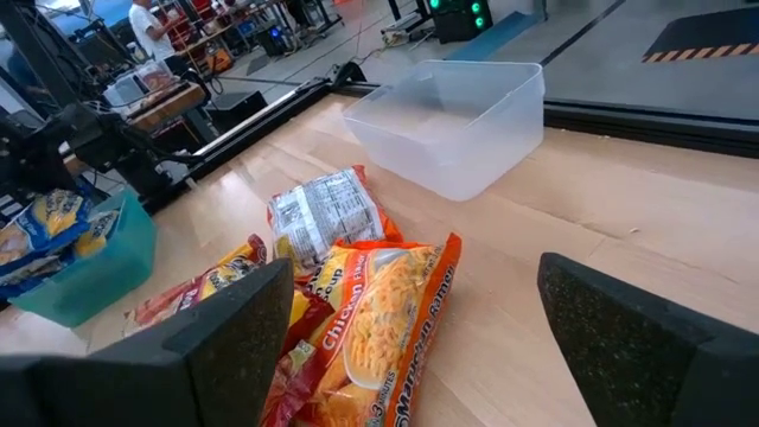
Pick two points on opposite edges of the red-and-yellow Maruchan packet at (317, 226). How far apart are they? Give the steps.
True size ≈ 9.4 cm
Opposite edges: (274, 245), (375, 203)
Size in pixels = sqrt((375 - 274)^2 + (245 - 203)^2) = 109 px
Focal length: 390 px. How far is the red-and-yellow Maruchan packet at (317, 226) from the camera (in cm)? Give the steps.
Depth = focal length * true size / size in pixels = 390 * 9.4 / 109 = 33.6 cm
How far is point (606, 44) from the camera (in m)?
2.357
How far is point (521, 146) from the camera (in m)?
0.336
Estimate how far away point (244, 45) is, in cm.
580.5
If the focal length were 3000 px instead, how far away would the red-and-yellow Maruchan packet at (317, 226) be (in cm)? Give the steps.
Depth = focal length * true size / size in pixels = 3000 * 9.4 / 109 = 258.7 cm
